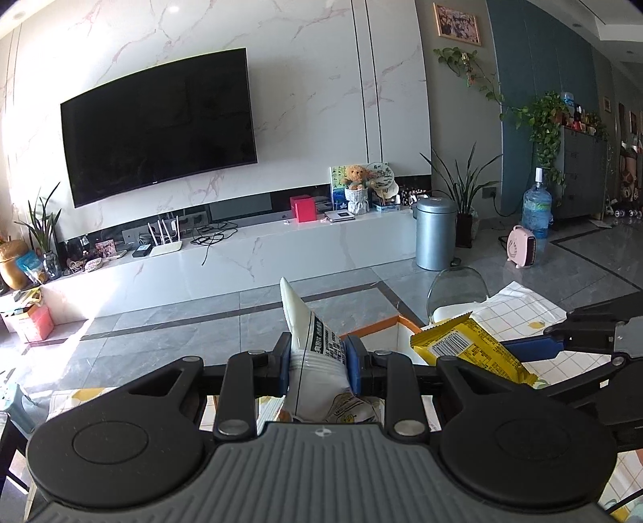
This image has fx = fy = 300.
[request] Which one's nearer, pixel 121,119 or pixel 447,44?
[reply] Between pixel 121,119 and pixel 447,44, the lens is nearest to pixel 121,119.
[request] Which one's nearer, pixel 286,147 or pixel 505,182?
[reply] Between pixel 286,147 and pixel 505,182, the lens is nearest to pixel 286,147.
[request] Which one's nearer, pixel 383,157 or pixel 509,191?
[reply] Between pixel 383,157 and pixel 509,191, the lens is nearest to pixel 383,157.
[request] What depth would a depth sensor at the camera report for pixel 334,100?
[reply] From the lens, pixel 334,100 is about 1.58 meters away.
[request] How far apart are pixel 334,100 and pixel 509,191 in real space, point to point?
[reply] Straight-line distance, pixel 334,100 to pixel 509,191: 1.67 meters.
